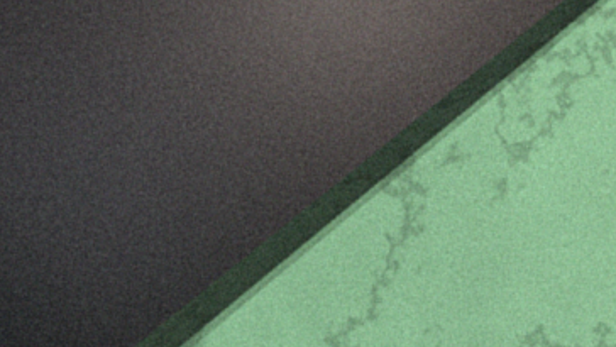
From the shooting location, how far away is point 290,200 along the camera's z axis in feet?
3.170

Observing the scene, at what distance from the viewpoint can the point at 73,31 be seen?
32.05 inches

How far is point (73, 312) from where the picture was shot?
0.825 metres

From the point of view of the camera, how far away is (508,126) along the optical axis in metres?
0.240

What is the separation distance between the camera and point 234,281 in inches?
8.28

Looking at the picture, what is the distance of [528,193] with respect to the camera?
0.245 m

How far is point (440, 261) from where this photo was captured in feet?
0.749

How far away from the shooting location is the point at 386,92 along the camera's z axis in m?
1.038
